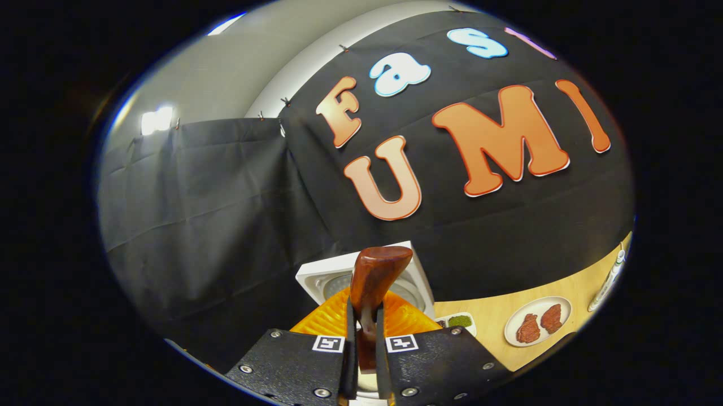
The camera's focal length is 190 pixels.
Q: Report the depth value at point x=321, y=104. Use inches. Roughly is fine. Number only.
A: 31
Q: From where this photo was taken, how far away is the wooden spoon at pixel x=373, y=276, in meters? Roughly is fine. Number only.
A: 0.09
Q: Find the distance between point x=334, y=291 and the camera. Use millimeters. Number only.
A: 310
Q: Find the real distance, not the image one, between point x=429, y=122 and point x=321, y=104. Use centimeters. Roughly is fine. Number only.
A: 60
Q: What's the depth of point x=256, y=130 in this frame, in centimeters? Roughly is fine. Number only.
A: 94
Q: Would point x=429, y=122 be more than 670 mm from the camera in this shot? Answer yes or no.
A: no
